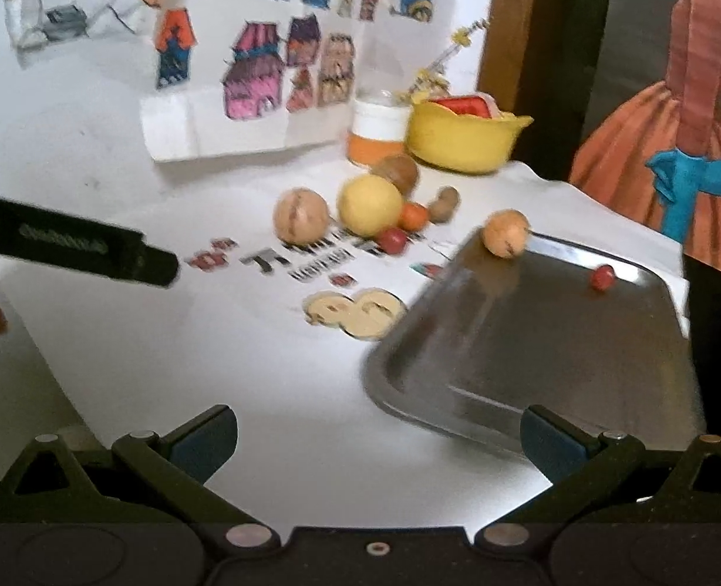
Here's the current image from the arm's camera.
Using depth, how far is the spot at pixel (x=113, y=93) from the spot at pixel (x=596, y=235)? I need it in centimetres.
Somewhere around 57.2 cm.
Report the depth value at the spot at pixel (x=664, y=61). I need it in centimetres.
Approximately 65.5 cm.
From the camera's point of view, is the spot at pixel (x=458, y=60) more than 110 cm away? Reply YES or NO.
NO
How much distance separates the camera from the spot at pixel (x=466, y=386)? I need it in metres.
Around 0.244 m.
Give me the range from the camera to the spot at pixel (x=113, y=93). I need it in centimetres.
Looks like 32.5 cm.
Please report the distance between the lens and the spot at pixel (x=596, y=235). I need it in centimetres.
Approximately 50.9 cm.
